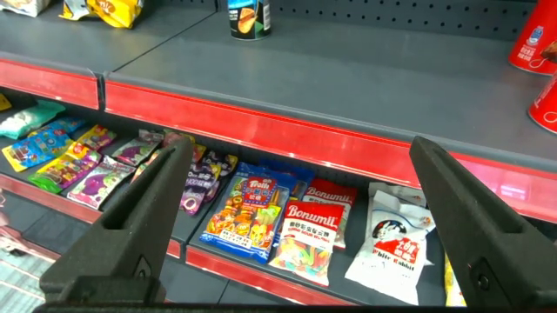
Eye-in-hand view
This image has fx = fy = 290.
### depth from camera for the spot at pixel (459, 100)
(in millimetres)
304 mm

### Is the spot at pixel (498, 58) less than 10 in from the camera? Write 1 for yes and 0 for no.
0

